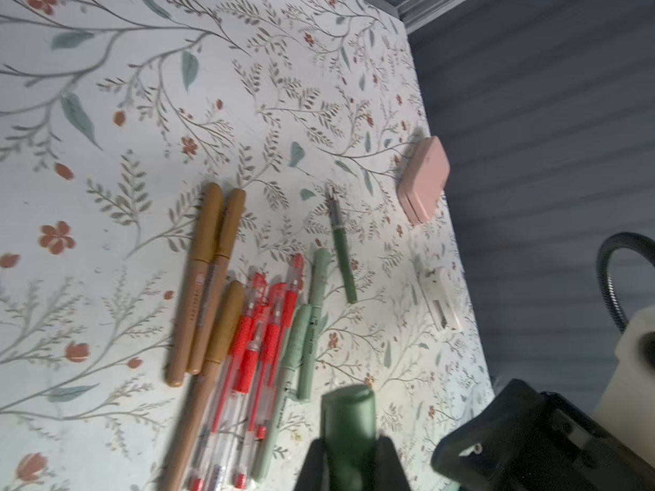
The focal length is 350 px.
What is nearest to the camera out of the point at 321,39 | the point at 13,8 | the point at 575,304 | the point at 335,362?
the point at 13,8

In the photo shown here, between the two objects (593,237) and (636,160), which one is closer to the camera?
(636,160)

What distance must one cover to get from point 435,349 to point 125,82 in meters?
0.484

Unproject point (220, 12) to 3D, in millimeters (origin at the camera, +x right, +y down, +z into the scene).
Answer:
(-92, -189, 320)

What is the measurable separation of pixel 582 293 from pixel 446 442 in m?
0.611

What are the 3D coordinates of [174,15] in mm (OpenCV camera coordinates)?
(-116, -165, 284)

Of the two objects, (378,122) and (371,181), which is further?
(378,122)

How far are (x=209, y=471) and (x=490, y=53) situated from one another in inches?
27.84

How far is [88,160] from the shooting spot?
0.224 meters

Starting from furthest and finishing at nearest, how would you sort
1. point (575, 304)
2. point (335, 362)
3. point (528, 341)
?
point (528, 341)
point (575, 304)
point (335, 362)

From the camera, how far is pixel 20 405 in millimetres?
182

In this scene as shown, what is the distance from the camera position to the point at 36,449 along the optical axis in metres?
0.184

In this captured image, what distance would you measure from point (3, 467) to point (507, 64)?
755mm

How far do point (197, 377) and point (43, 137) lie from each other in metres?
0.163

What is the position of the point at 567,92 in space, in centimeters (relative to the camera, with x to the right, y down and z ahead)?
(39.8, -23.7, 56.9)

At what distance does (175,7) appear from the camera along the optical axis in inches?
11.32

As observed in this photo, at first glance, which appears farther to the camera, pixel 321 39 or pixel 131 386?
pixel 321 39

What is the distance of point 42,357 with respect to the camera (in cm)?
19.2

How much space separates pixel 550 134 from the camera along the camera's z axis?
59.6cm

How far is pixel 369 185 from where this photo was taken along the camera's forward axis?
46.4 cm

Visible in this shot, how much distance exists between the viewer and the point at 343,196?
16.33 inches

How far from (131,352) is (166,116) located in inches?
6.07

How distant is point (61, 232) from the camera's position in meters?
0.207
